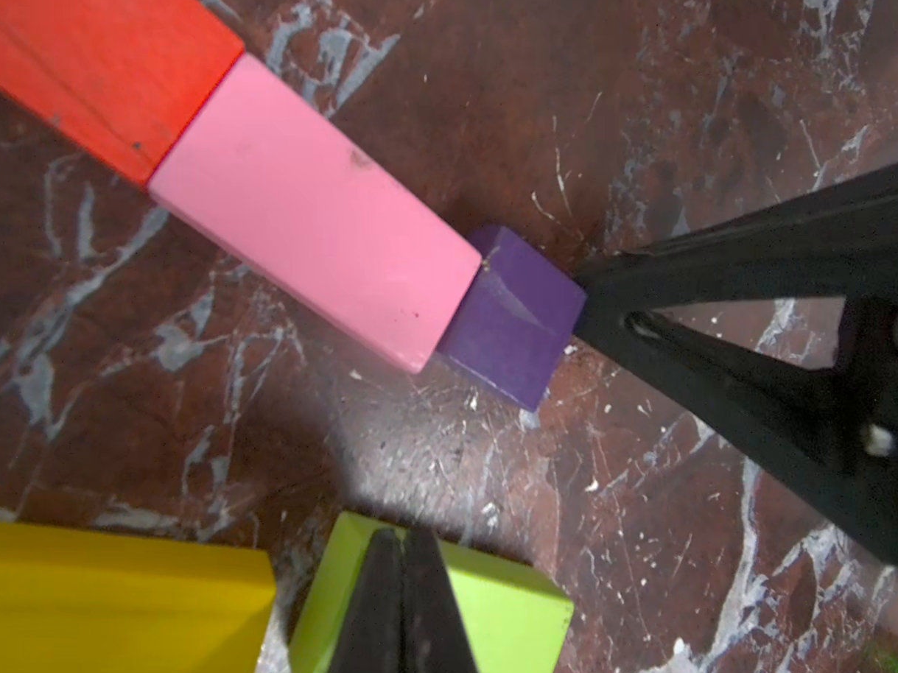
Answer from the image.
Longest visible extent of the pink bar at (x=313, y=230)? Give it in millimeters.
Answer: 60 mm.
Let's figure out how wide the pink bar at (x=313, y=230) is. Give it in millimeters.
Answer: 29 mm.
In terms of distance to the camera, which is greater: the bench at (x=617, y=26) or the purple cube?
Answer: The bench.
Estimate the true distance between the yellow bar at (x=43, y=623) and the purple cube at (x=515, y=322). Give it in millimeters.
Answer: 97 mm.
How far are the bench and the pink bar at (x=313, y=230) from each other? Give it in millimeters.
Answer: 111 mm.
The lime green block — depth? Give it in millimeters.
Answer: 111 mm.
